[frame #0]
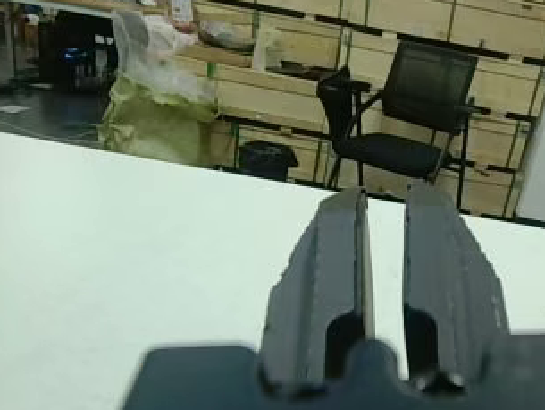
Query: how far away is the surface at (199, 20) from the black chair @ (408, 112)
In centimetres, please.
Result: 130
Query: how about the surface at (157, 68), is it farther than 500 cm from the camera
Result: no
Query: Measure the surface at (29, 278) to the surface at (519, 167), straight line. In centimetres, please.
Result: 260
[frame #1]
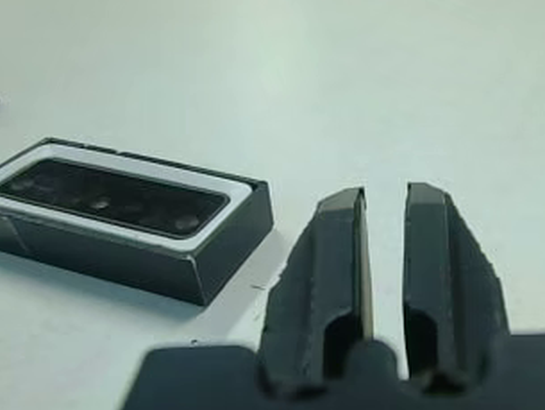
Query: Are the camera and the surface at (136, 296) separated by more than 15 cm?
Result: yes
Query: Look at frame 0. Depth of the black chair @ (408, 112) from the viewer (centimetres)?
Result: 250
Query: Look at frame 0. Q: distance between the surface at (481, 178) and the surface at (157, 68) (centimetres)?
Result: 166
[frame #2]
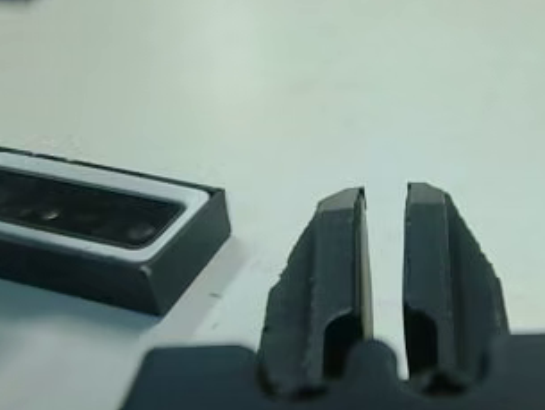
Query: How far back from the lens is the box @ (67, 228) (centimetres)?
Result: 20
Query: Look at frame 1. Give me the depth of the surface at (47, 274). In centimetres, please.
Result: 21
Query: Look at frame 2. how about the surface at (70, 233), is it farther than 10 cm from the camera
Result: yes
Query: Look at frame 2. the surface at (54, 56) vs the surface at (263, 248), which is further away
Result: surface at (54, 56)
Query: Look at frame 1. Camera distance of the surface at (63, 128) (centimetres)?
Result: 31
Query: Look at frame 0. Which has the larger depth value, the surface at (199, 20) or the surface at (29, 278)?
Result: surface at (199, 20)
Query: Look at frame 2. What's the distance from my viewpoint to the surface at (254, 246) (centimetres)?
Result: 22
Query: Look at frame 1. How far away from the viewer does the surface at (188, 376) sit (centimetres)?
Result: 6
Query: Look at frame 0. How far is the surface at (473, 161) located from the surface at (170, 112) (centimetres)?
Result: 150
